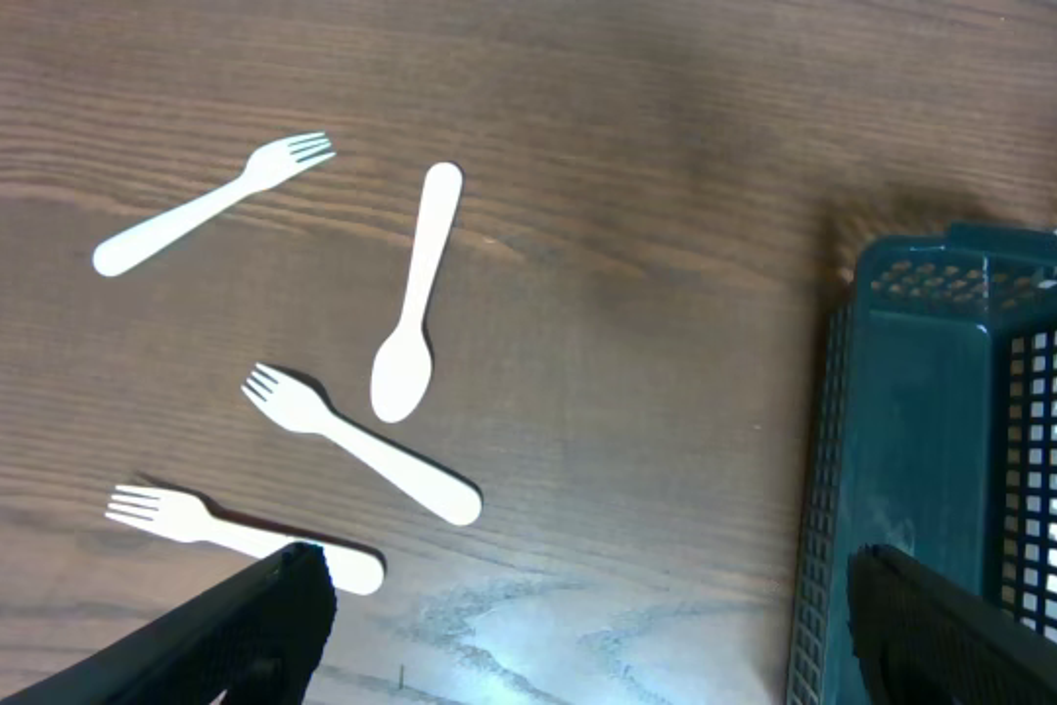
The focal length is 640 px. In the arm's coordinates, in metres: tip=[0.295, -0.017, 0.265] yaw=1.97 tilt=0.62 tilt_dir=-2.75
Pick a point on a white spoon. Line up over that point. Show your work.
White spoon: at (404, 359)
Spot straight below the gripper: (574, 489)
Offset right in the picture ≈ -0.102 m
Offset up in the picture ≈ 0.075 m
Picture right, in the arm's axes = (cos(yaw), sin(yaw)) = (cos(1.97), sin(1.97)) = (-0.389, 0.921)
Picture up, in the arm's axes = (-sin(yaw), cos(yaw)) = (-0.921, -0.389)
Move = offset right × picture right + offset up × picture up = -0.102 × (-0.389, 0.921) + 0.075 × (-0.921, -0.389) = (-0.029, -0.123) m
Goal = tip + move = (0.295, -0.017) + (-0.029, -0.123) = (0.266, -0.140) m
Length of the move = √((-0.029)² + (-0.123)²) = 0.126 m
Lined up already (within 0.02 m)? 0.126 ≥ 0.02, so no
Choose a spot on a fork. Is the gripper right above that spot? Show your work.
Fork: at (294, 153)
Spot straight below the gripper: (574, 489)
Offset right in the picture ≈ -0.178 m
Offset up in the picture ≈ 0.205 m
Picture right, in the arm's axes = (cos(yaw), sin(yaw)) = (cos(1.97), sin(1.97)) = (-0.389, 0.921)
Picture up, in the arm's axes = (-sin(yaw), cos(yaw)) = (-0.921, -0.389)
Move = offset right × picture right + offset up × picture up = -0.178 × (-0.389, 0.921) + 0.205 × (-0.921, -0.389) = (-0.120, -0.244) m
Goal = tip + move = (0.295, -0.017) + (-0.120, -0.244) = (0.175, -0.261) m
Length of the move = √((-0.120)² + (-0.244)²) = 0.272 m
Lined up (within 0.02 m)? 0.272 ≥ 0.02, so no
